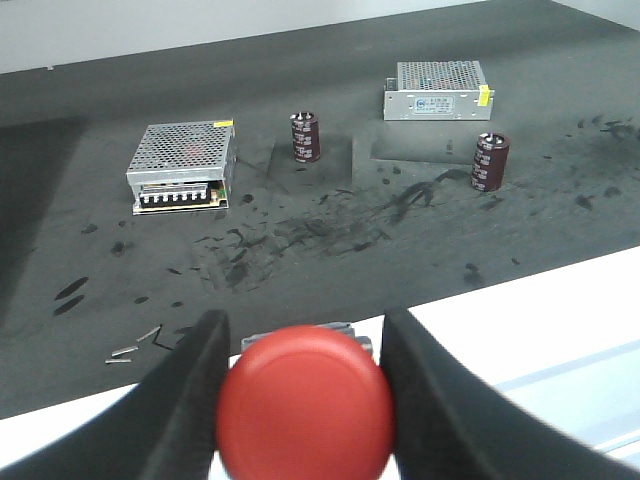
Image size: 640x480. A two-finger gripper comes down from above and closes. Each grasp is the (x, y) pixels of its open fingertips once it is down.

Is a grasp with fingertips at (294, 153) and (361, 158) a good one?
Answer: No

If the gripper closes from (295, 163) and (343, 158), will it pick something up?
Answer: No

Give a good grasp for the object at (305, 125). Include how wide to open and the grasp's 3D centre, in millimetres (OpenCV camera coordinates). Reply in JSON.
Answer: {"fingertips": [[283, 144], [328, 140]], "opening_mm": 50, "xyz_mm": [-2, -84, 554]}

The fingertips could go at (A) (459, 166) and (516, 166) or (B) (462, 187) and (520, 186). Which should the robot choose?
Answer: A

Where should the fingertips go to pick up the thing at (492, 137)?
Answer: [[461, 164], [516, 171]]

